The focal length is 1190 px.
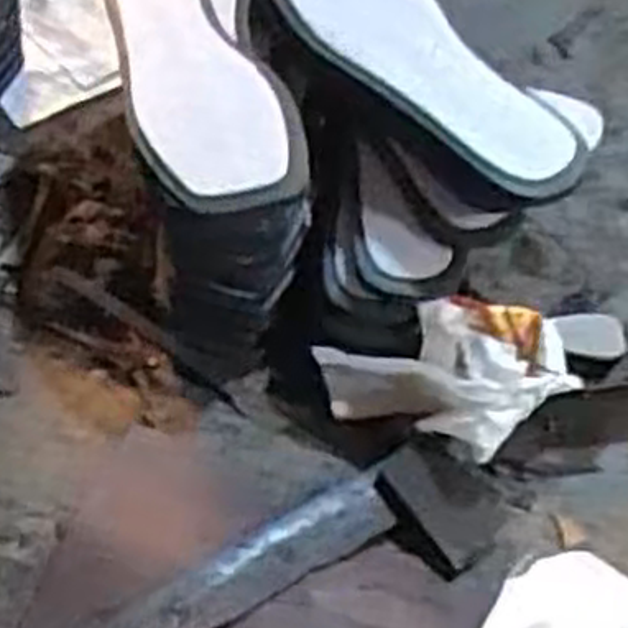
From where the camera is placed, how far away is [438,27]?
2.476ft

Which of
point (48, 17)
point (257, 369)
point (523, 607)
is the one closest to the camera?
point (523, 607)

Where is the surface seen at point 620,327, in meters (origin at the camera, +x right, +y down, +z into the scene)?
(0.206, 0.009, 0.811)

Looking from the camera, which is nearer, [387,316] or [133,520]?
[133,520]

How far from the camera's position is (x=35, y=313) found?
0.784m

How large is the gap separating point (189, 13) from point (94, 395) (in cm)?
26.0

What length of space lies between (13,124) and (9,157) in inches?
1.45

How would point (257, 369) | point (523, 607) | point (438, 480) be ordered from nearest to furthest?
point (523, 607), point (438, 480), point (257, 369)

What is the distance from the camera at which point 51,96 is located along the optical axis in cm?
91.6

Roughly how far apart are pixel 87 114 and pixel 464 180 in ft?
1.081

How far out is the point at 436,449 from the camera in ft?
2.342

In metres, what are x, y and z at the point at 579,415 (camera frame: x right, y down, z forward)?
(0.171, 0.065, 0.779)

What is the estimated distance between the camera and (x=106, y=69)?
92.7 centimetres

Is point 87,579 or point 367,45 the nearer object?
point 87,579

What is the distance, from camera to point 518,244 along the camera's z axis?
0.841m

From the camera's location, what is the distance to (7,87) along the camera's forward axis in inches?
35.99

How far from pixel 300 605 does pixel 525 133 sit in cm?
30.0

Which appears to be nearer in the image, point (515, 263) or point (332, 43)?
point (332, 43)

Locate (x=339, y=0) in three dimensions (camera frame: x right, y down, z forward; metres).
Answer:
(0.016, -0.202, 0.762)

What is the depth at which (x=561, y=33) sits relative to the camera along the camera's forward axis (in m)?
0.977

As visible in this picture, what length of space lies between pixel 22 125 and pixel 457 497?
1.458ft

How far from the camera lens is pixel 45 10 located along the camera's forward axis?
970 millimetres

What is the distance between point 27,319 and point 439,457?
28.4 cm
